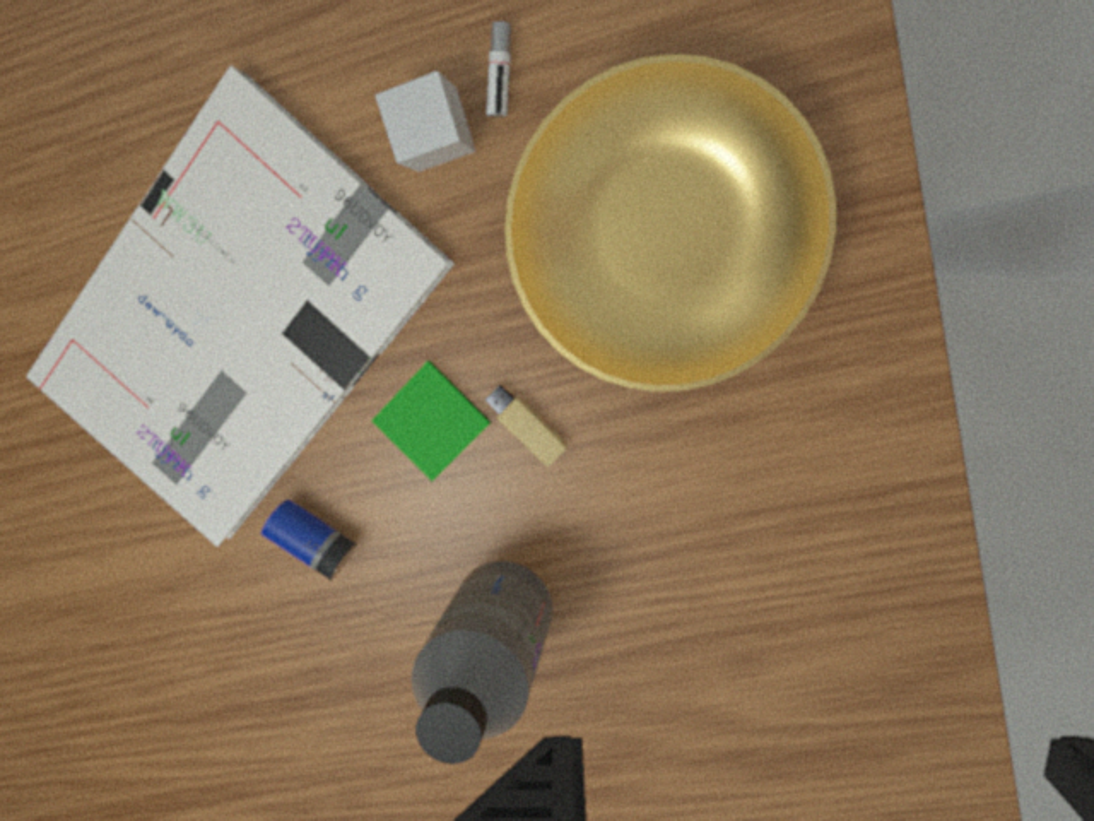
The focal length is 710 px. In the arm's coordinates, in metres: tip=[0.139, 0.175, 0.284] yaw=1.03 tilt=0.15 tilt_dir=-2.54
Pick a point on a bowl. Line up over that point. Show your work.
Bowl: at (670, 223)
Going straight down, the gripper lands at: (703, 416)
Error right in the picture ≈ -0.020 m
Error up in the picture ≈ 0.103 m
Picture right, in the arm's axes = (cos(yaw), sin(yaw)) = (cos(1.03), sin(1.03)) = (0.515, 0.857)
Picture up, in the arm's axes = (-sin(yaw), cos(yaw)) = (-0.857, 0.515)
Move = error right × picture right + error up × picture up = -0.020 × (0.515, 0.857) + 0.103 × (-0.857, 0.515) = (-0.099, 0.036) m
Target = tip + move = (0.139, 0.175) + (-0.099, 0.036) = (0.040, 0.211) m
Distance to move = √((-0.099)² + 0.036²) = 0.105 m
Lined up before the move (within 0.02 m)? 0.105 ≥ 0.02, so no
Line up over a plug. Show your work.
Plug: at (527, 426)
Going straight down, the gripper lands at: (703, 416)
Error right in the picture ≈ -0.096 m
Error up in the picture ≈ -0.007 m
Picture right, in the arm's axes = (cos(yaw), sin(yaw)) = (cos(1.03), sin(1.03)) = (0.515, 0.857)
Picture up, in the arm's axes = (-sin(yaw), cos(yaw)) = (-0.857, 0.515)
Move = error right × picture right + error up × picture up = -0.096 × (0.515, 0.857) + (-0.007) × (-0.857, 0.515) = (-0.043, -0.086) m
Target = tip + move = (0.139, 0.175) + (-0.043, -0.086) = (0.096, 0.089) m
Distance to move = √((-0.043)² + (-0.086)²) = 0.096 m
Lined up before the move (within 0.02 m)? 0.096 ≥ 0.02, so no
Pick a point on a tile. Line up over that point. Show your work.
Tile: at (431, 421)
Going straight down, the gripper lands at: (703, 416)
Error right in the picture ≈ -0.153 m
Error up in the picture ≈ -0.006 m
Picture right, in the arm's axes = (cos(yaw), sin(yaw)) = (cos(1.03), sin(1.03)) = (0.515, 0.857)
Picture up, in the arm's axes = (-sin(yaw), cos(yaw)) = (-0.857, 0.515)
Move = error right × picture right + error up × picture up = -0.153 × (0.515, 0.857) + (-0.006) × (-0.857, 0.515) = (-0.074, -0.134) m
Target = tip + move = (0.139, 0.175) + (-0.074, -0.134) = (0.065, 0.041) m
Distance to move = √((-0.074)² + (-0.134)²) = 0.153 m
Lined up before the move (within 0.02 m)? 0.153 ≥ 0.02, so no
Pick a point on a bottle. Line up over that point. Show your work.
Bottle: at (481, 661)
Going straight down, the gripper lands at: (703, 416)
Error right in the picture ≈ -0.104 m
Error up in the picture ≈ -0.100 m
Picture right, in the arm's axes = (cos(yaw), sin(yaw)) = (cos(1.03), sin(1.03)) = (0.515, 0.857)
Picture up, in the arm's axes = (-sin(yaw), cos(yaw)) = (-0.857, 0.515)
Move = error right × picture right + error up × picture up = -0.104 × (0.515, 0.857) + (-0.100) × (-0.857, 0.515) = (0.032, -0.141) m
Target = tip + move = (0.139, 0.175) + (0.032, -0.141) = (0.171, 0.034) m
Distance to move = √(0.032² + (-0.141)²) = 0.145 m
Lined up before the move (within 0.02 m)? 0.145 ≥ 0.02, so no
